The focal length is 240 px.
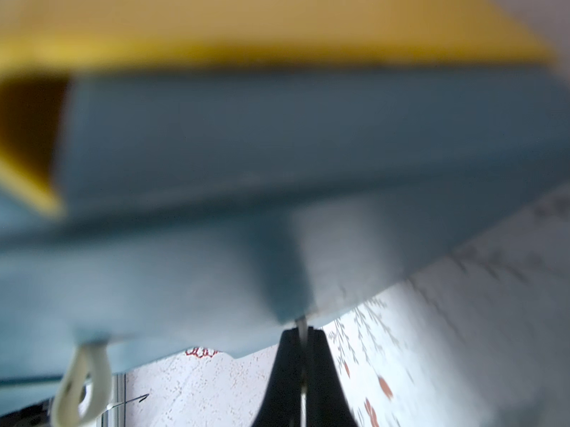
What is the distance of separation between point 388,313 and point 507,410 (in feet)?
0.16

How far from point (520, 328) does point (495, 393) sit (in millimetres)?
23

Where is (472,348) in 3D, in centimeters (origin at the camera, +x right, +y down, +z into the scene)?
(5.5, 3.7, 6.6)

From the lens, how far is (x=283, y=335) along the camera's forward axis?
0.09 m

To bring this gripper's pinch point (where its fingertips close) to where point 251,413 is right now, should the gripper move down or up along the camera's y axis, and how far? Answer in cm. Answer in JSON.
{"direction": "down", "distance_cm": 36.9}

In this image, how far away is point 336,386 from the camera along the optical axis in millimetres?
65

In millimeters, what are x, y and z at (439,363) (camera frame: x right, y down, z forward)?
(54, 49, 80)

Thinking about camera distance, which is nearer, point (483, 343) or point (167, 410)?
point (483, 343)

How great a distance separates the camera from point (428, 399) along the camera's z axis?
8.9 centimetres

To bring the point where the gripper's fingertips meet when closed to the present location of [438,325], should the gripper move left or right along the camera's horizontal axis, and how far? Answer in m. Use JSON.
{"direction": "right", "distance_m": 0.044}

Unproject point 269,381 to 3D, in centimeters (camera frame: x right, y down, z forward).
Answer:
(-0.4, 4.4, 6.9)

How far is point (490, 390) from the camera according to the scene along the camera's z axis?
6.2 cm

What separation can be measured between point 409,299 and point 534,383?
0.04m

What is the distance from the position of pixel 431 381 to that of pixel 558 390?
46 millimetres

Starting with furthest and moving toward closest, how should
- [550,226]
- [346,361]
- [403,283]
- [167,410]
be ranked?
1. [167,410]
2. [346,361]
3. [403,283]
4. [550,226]

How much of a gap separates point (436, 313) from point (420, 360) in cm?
2.6

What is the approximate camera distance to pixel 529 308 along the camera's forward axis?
0.161ft

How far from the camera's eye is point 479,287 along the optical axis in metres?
0.06

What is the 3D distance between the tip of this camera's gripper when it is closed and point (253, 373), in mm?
574

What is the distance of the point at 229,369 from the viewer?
1.888 feet

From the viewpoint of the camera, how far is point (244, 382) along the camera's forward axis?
0.57 metres

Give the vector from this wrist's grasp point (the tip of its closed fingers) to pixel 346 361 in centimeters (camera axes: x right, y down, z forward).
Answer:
(3.7, 5.1, 7.6)

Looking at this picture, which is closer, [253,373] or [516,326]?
[516,326]

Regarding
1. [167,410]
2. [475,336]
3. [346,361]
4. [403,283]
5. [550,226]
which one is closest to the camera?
[550,226]

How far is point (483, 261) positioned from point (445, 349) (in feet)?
0.12

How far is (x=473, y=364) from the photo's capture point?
0.07m
